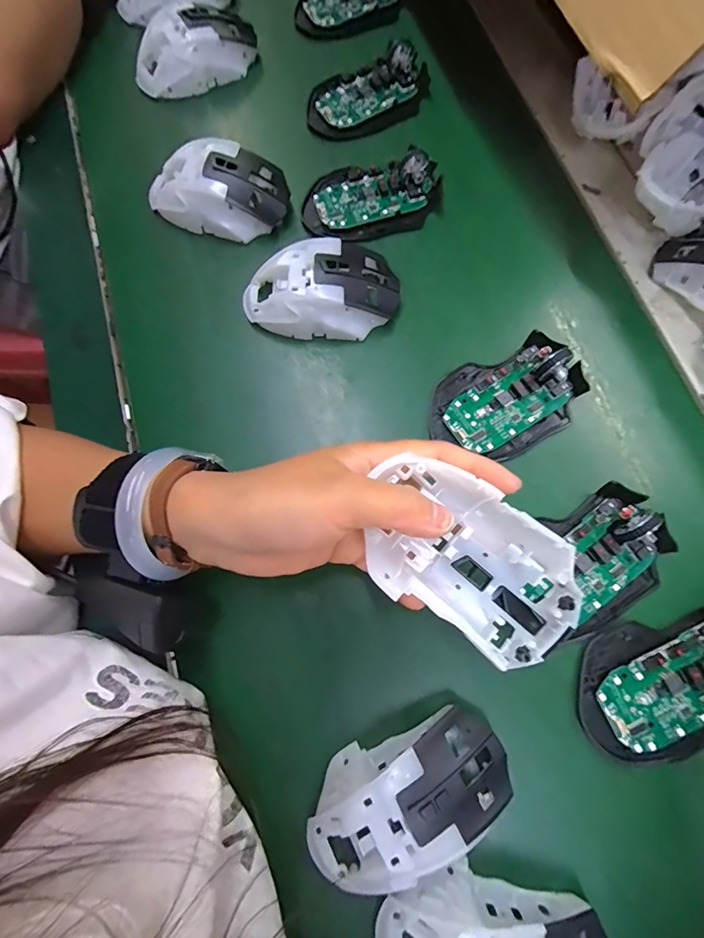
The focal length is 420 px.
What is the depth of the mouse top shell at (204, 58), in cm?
36.3
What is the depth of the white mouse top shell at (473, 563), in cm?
20.0
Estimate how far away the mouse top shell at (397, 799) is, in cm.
22.4
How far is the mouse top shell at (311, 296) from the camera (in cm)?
30.5
